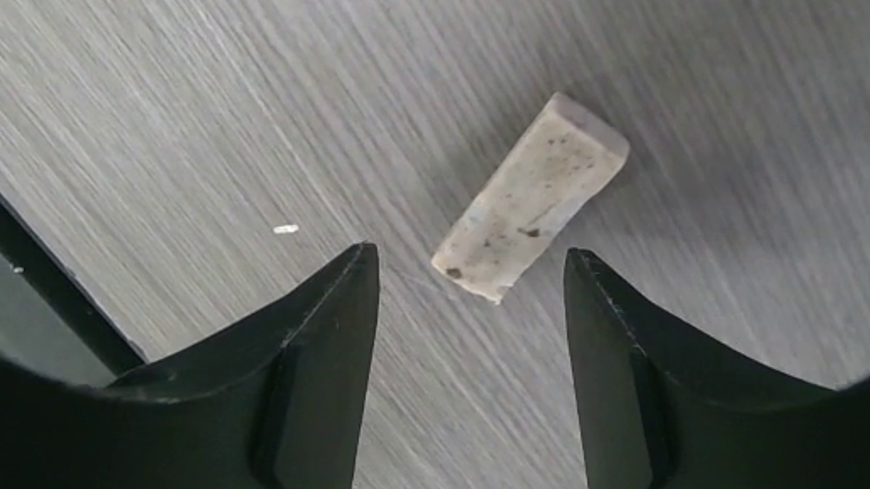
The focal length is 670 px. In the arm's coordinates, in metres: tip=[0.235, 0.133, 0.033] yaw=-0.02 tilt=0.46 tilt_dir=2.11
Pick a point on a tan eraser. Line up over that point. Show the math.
Tan eraser: pixel (567, 154)
Spot straight below the gripper: (482, 232)
Error right in the picture ≈ 0.019 m
Error up in the picture ≈ 0.024 m
Picture right, in the arm's axes = (cos(yaw), sin(yaw)) = (cos(-0.02), sin(-0.02)) = (1.000, -0.020)
Picture up, in the arm's axes = (-sin(yaw), cos(yaw)) = (0.020, 1.000)
Move = error right × picture right + error up × picture up = 0.019 × (1.000, -0.020) + 0.024 × (0.020, 1.000) = (0.019, 0.024) m
New position = tip + move = (0.235, 0.133) + (0.019, 0.024) = (0.254, 0.157) m
Length of the move = √(0.019² + 0.024²) = 0.031 m
Already lined up (within 0.02 m)? 0.031 ≥ 0.02, so no
